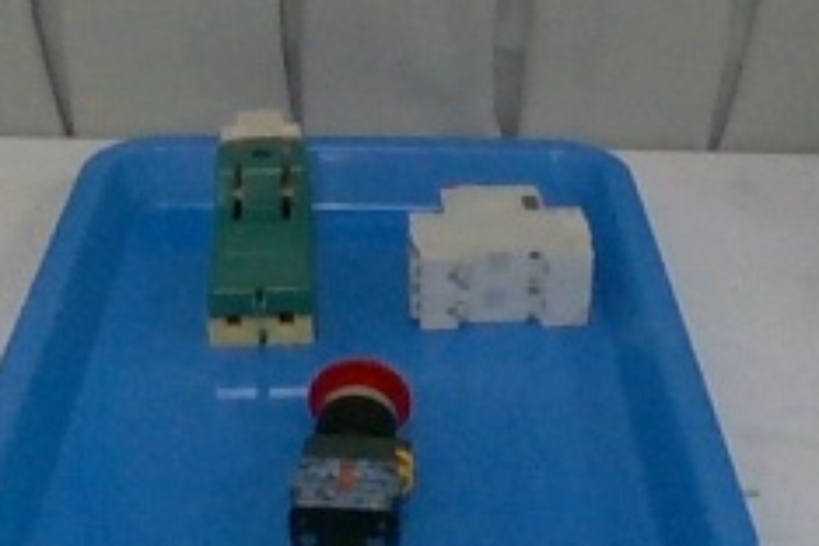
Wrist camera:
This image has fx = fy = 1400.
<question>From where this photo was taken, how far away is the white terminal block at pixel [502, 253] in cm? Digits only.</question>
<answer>59.9</answer>
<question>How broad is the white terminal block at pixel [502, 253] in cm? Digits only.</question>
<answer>7.8</answer>
